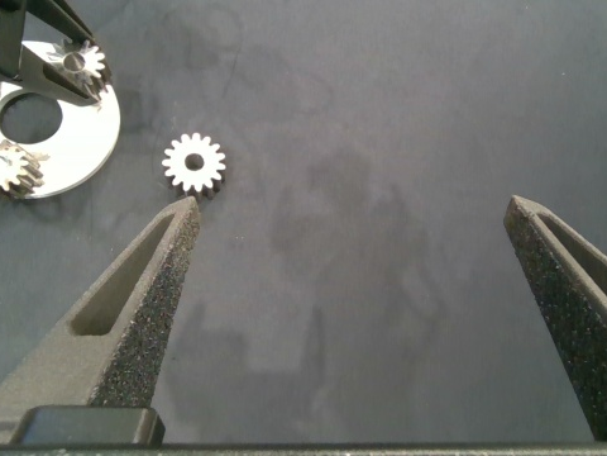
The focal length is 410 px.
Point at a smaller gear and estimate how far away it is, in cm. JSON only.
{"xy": [76, 58], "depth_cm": 32.2}
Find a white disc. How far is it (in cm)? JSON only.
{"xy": [76, 151], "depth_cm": 34.2}
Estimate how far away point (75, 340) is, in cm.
7.4
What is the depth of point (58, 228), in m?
0.333
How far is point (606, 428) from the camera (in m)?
0.080
